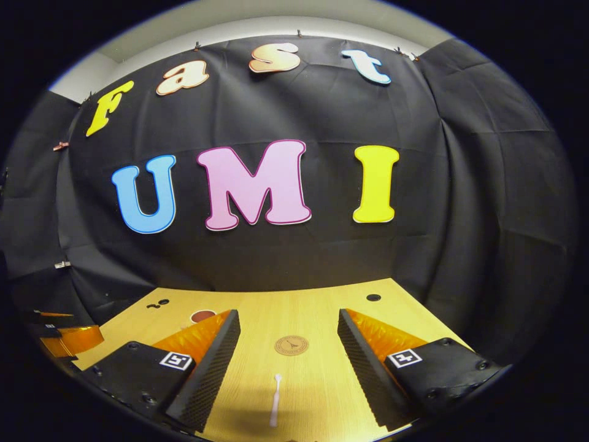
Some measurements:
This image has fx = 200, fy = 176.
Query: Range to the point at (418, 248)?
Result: About 70.7 centimeters
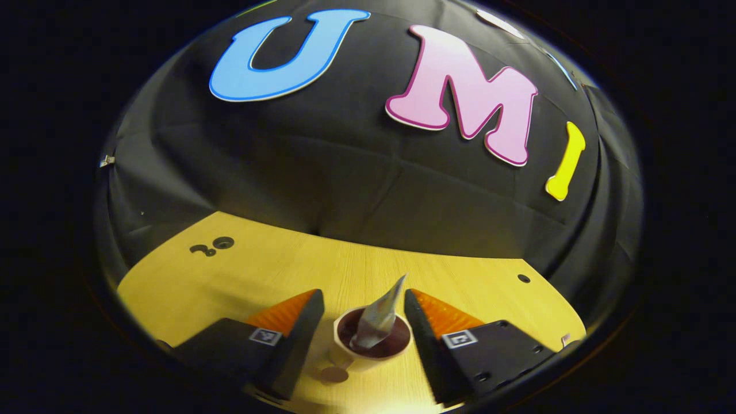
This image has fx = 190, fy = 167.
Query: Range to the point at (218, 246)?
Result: About 29.6 centimeters
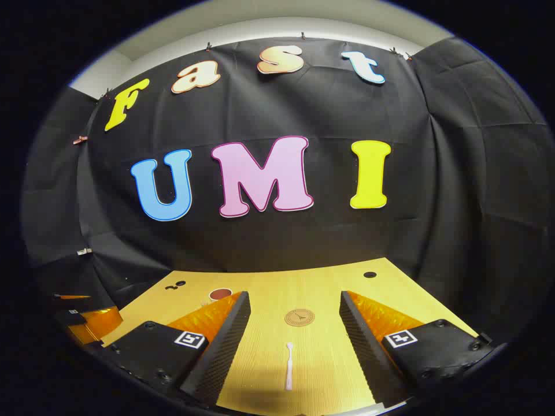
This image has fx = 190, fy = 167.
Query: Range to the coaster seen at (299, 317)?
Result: About 45.9 centimeters
